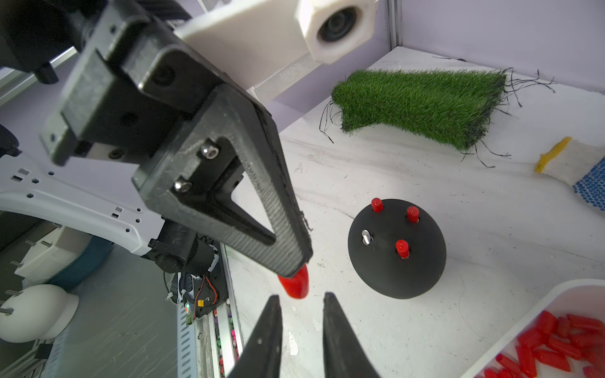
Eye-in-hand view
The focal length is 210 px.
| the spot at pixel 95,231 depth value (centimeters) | 31.6 |
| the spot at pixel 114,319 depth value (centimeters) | 49.7 |
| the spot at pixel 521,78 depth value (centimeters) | 42.0 |
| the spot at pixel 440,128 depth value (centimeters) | 38.7 |
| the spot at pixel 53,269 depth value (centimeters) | 56.8 |
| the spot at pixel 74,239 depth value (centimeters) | 59.8 |
